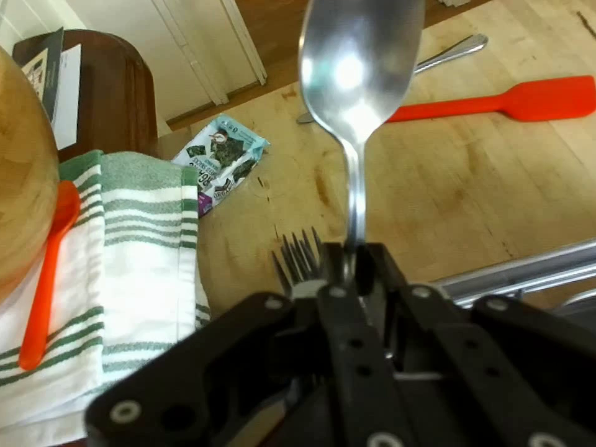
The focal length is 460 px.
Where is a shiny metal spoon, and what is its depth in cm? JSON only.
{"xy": [361, 74], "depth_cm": 15.7}
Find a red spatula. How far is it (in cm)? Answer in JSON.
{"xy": [550, 99], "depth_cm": 48.8}
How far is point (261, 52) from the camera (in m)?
2.126
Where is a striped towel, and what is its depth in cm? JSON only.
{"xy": [146, 266], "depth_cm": 35.7}
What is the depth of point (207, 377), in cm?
9.4
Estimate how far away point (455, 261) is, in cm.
44.0
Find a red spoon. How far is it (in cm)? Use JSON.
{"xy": [43, 304], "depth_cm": 34.6}
